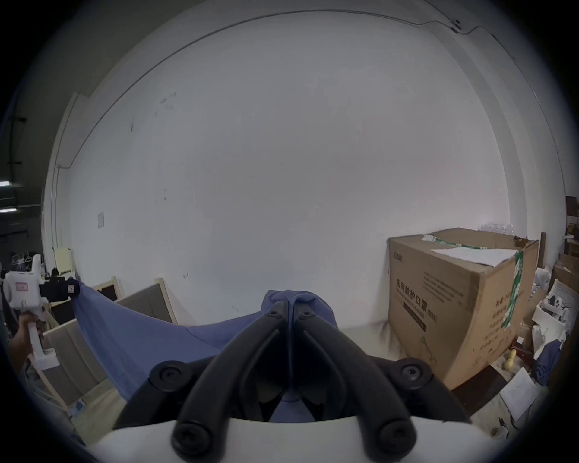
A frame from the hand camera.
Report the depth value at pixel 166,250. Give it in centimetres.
Looks like 100.5 centimetres.
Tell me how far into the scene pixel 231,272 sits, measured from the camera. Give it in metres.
I'd estimate 0.947 metres.
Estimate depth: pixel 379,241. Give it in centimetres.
Estimated at 82.6 centimetres.
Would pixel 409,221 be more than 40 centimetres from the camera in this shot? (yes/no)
yes
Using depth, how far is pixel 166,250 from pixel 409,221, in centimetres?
About 155.7 centimetres.
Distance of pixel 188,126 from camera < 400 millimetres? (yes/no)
no
